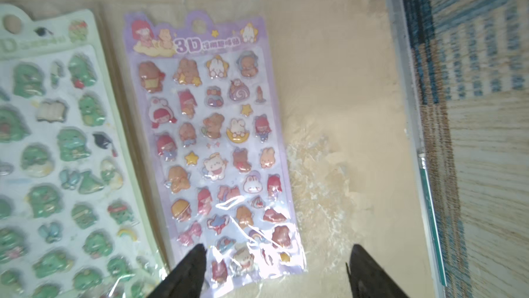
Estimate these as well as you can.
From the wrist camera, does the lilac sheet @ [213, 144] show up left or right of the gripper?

left

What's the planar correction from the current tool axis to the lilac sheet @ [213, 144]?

left: 2.0 inches and up: 0.9 inches

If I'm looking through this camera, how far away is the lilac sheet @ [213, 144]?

6.0 inches

